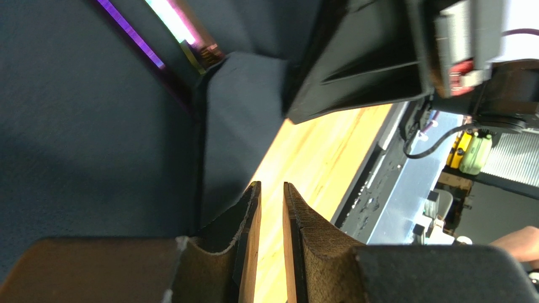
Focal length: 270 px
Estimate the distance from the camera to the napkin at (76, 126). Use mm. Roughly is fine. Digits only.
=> 96
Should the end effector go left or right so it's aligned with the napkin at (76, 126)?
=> left
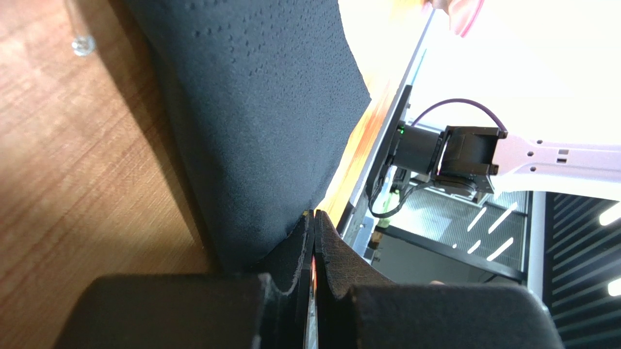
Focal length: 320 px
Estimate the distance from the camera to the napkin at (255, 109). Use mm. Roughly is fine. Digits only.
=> 68
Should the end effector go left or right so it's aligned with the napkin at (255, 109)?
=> left
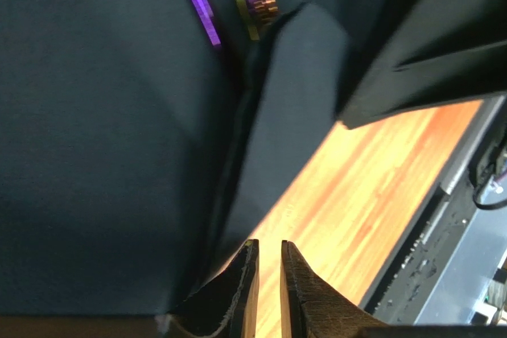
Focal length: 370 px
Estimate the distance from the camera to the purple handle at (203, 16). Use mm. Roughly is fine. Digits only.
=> 116
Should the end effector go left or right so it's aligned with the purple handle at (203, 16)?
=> left
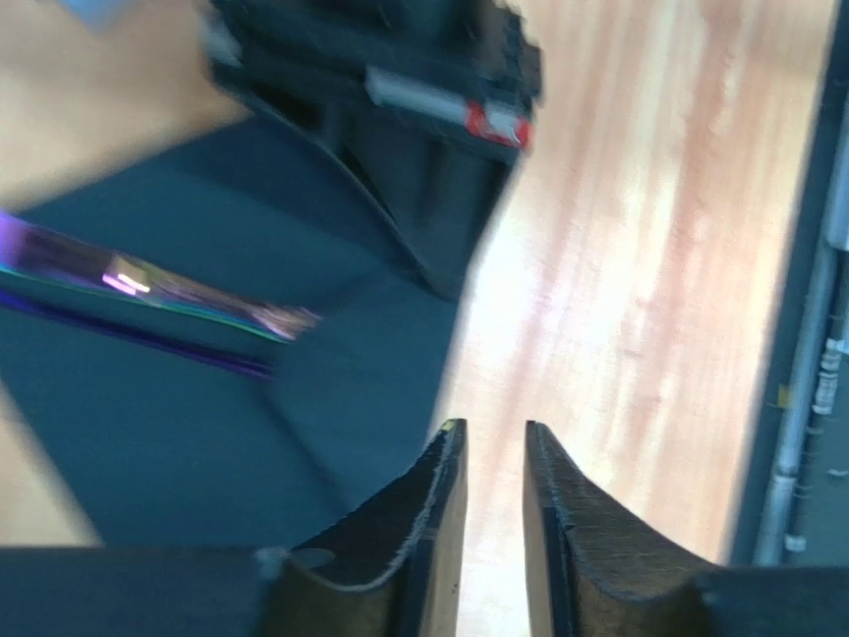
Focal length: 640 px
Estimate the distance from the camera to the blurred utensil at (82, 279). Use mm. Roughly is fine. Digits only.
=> 233
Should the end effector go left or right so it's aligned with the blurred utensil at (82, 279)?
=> left
